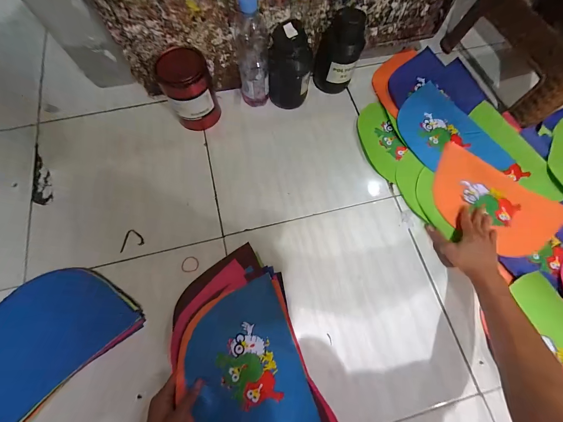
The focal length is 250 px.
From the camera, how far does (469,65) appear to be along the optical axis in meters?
0.695

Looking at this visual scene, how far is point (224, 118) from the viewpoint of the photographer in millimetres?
628

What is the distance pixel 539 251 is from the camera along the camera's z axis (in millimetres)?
544

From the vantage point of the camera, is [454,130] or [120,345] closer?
[120,345]

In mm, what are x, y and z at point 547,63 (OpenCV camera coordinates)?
(594, -329, 548)

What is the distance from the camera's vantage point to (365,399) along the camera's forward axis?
0.447 meters

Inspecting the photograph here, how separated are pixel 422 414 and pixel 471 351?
0.500ft

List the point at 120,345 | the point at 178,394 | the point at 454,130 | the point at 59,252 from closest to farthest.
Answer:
the point at 178,394 → the point at 120,345 → the point at 59,252 → the point at 454,130

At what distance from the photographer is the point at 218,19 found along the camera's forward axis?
489 mm

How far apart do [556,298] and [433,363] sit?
0.272 metres

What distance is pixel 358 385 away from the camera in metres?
0.453

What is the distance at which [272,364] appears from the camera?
448 mm

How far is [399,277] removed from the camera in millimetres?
514

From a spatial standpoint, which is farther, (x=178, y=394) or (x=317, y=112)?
(x=317, y=112)

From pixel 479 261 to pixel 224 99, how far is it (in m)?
0.680

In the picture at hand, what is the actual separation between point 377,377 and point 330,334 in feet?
0.366

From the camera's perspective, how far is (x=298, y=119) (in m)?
0.630

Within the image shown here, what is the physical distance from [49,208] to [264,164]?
0.499 m

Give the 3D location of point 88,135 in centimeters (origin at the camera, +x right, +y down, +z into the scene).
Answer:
(-49.8, -19.4, 63.4)

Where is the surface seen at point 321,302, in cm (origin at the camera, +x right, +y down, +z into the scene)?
(8.0, 18.2, 48.8)

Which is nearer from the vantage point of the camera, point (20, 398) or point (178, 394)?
point (178, 394)

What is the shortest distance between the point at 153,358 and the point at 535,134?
1.015m

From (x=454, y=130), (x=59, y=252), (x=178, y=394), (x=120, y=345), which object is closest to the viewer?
(x=178, y=394)
